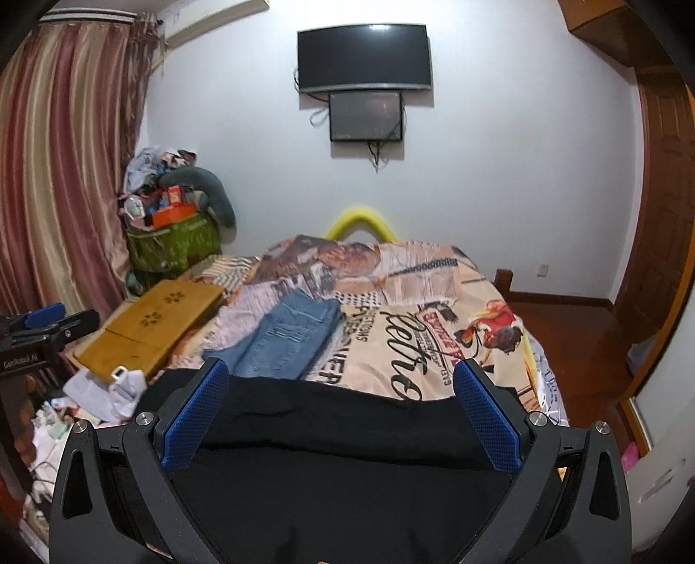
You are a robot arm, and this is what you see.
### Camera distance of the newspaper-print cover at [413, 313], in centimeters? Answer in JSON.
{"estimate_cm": 64.8}

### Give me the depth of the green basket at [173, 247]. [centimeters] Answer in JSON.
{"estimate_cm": 137.0}

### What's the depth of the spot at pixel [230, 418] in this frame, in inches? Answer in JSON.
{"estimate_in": 13.2}

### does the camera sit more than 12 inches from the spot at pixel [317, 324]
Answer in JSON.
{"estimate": true}

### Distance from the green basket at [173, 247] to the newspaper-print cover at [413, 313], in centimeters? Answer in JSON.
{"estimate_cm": 141.0}

